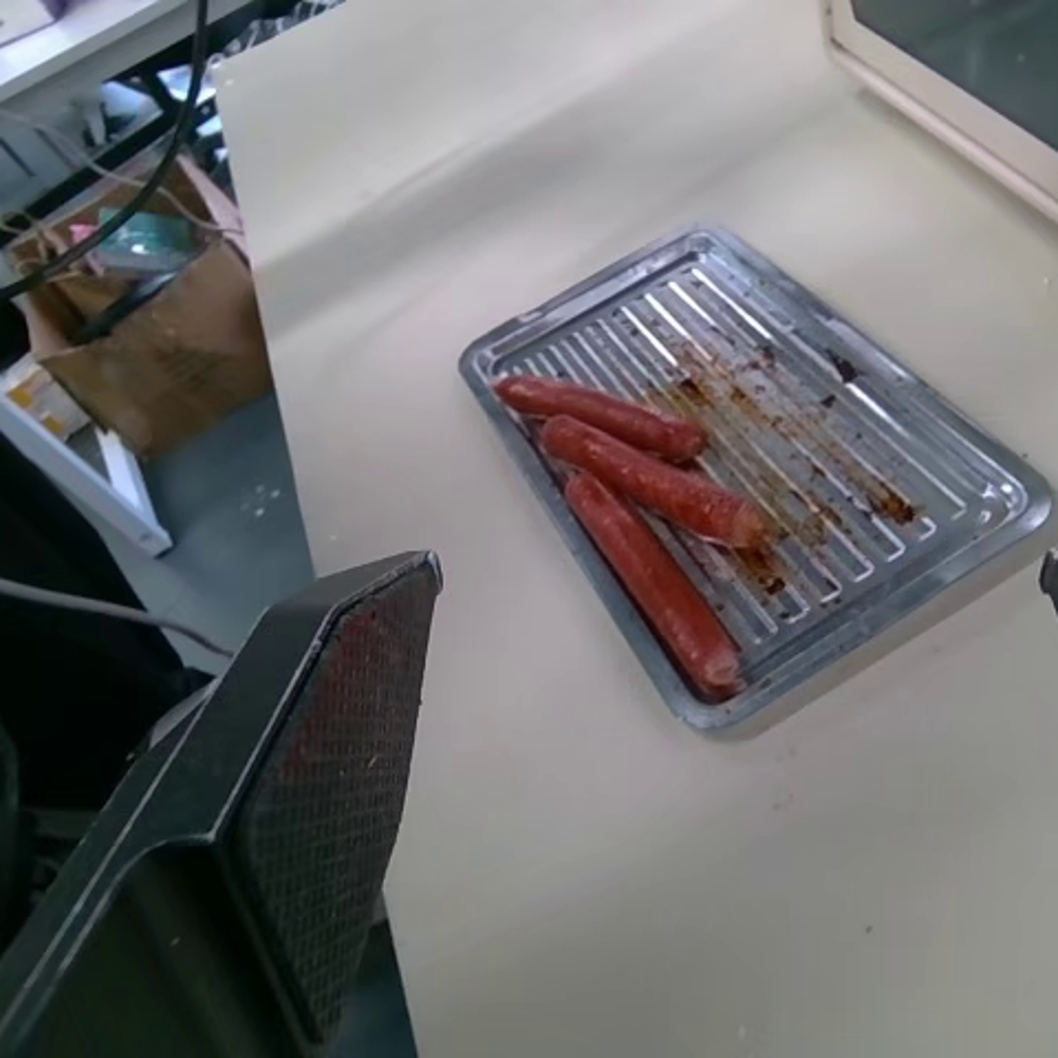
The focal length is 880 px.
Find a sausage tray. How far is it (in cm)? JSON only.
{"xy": [889, 494], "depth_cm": 28.9}
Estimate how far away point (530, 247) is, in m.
0.445
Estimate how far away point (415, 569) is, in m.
0.097
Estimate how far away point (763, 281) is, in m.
0.375
